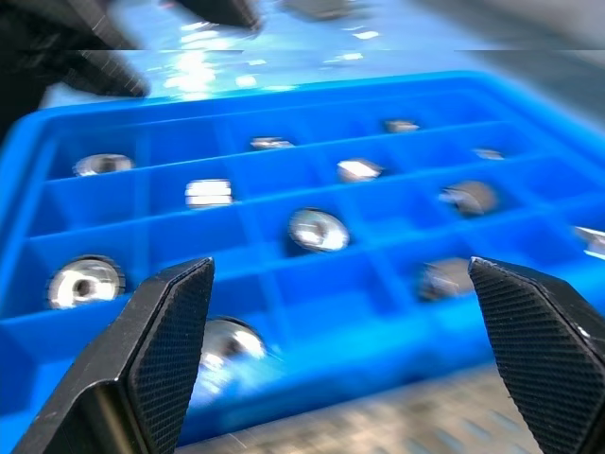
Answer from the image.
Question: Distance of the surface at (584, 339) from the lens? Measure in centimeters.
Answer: 6.3 centimeters

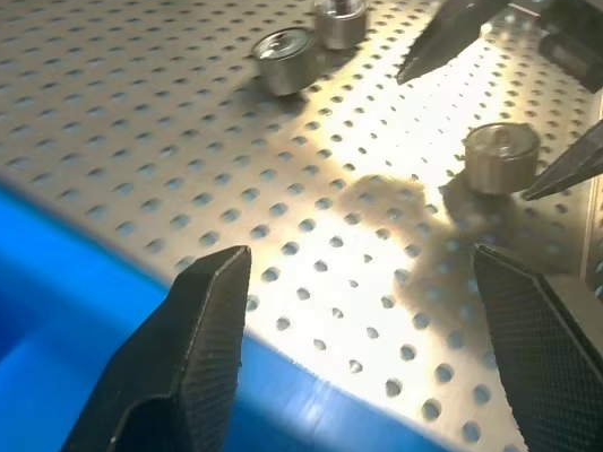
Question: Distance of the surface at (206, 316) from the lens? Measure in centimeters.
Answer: 7.3 centimeters

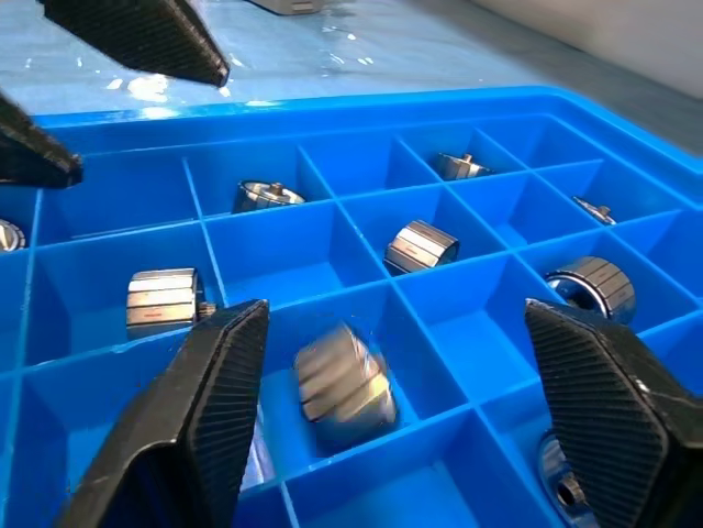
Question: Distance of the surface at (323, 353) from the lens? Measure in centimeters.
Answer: 13.1 centimeters

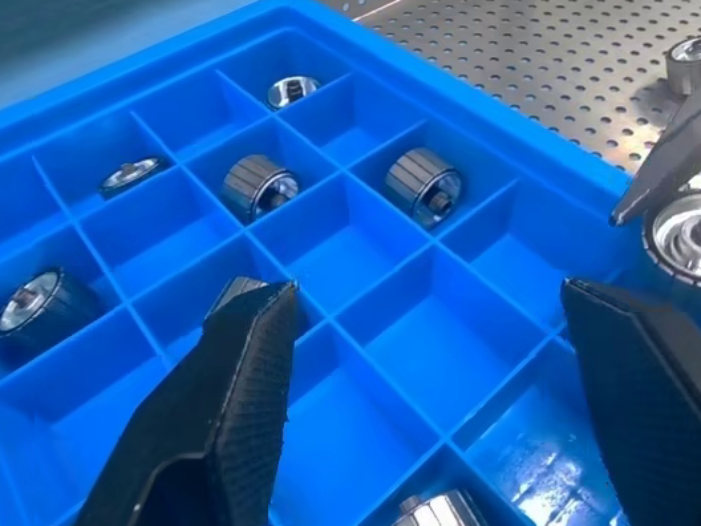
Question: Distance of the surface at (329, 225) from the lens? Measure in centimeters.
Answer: 24.1 centimeters

